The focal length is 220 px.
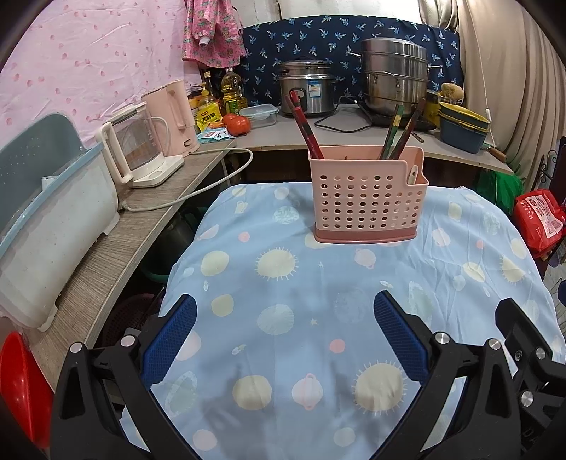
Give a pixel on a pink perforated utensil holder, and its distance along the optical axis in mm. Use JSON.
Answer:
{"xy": [368, 201], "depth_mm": 300}

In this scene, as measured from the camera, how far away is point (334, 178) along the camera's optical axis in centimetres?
29.0

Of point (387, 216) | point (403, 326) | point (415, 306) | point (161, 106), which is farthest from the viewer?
point (161, 106)

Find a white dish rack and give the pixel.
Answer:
(52, 219)

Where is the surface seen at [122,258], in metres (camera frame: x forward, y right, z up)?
(0.302, -0.280, -0.049)

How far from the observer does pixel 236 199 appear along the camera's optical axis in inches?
18.19

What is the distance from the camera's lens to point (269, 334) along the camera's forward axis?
253 millimetres

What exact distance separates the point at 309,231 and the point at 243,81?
109.1cm

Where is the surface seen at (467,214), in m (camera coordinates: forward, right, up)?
(0.324, 0.375, 0.031)

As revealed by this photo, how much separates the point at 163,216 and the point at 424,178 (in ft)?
1.533

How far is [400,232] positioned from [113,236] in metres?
0.554

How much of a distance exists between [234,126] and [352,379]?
0.807 meters

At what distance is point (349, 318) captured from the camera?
25.5cm

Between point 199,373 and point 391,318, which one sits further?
point 199,373

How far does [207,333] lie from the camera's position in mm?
257

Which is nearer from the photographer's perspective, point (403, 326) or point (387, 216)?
point (403, 326)

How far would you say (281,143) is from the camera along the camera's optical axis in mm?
645

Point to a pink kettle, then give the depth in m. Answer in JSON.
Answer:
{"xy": [175, 119], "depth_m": 0.517}

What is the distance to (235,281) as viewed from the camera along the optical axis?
320 millimetres

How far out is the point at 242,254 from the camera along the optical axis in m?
0.359

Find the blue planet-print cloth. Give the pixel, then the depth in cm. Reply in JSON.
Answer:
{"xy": [304, 319], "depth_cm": 26.4}

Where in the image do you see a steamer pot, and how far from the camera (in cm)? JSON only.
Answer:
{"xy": [396, 75], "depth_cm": 54.9}

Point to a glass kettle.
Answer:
[137,148]
